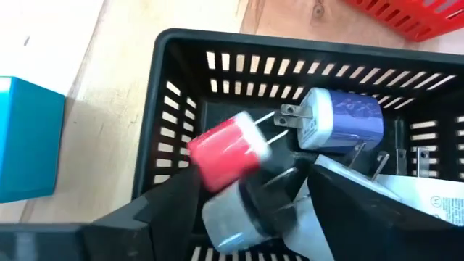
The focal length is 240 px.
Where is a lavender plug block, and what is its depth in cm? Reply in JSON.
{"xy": [341, 121], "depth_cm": 11.6}
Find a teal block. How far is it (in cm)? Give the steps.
Pixel: (26, 141)
Edge pixels: (32, 83), (32, 198)
Size in the image = 198 − 83 = 115 px
Real size ≈ 6.2 cm
Distance from the camera = focal length × real size ÷ size in the image = 240 × 6.2 ÷ 115 = 12.9 cm
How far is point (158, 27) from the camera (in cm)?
15.6
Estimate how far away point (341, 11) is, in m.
0.158
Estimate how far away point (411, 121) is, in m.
0.137
